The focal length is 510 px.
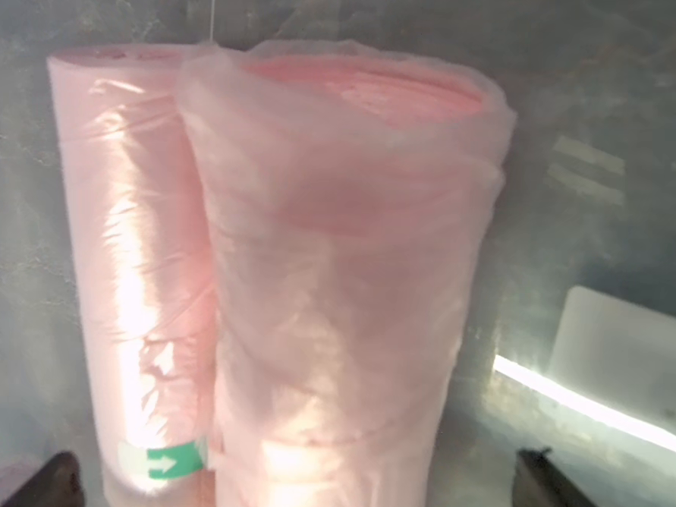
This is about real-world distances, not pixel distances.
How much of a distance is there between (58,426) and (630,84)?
275 mm

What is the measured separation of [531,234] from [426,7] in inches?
1.88

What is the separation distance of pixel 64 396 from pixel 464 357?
20.2 cm

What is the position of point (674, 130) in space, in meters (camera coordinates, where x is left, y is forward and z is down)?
(-0.056, 0.090, -0.020)

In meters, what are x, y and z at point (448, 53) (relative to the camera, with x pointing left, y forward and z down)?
(-0.022, 0.103, -0.038)

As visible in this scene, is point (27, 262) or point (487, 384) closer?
point (487, 384)

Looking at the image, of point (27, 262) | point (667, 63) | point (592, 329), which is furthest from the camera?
point (27, 262)

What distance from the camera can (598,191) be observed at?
0.099 m

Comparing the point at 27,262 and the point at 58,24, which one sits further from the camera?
the point at 27,262

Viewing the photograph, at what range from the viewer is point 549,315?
0.112 m

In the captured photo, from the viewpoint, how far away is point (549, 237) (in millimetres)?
106

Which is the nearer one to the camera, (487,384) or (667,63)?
(667,63)

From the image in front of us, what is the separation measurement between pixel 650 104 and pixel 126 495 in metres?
0.143

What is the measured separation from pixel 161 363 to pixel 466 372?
0.071 m

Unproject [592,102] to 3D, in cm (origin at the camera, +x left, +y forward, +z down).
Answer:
(-4.5, 9.4, -2.6)

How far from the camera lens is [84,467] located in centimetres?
25.4

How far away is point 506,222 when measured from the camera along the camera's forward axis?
0.110 meters

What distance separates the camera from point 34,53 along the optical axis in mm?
169

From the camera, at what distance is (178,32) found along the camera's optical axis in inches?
5.29

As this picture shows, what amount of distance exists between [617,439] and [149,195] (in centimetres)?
10.6

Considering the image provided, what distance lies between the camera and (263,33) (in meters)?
0.122

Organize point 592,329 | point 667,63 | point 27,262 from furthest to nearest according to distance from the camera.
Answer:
point 27,262 > point 592,329 > point 667,63

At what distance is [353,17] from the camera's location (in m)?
0.109
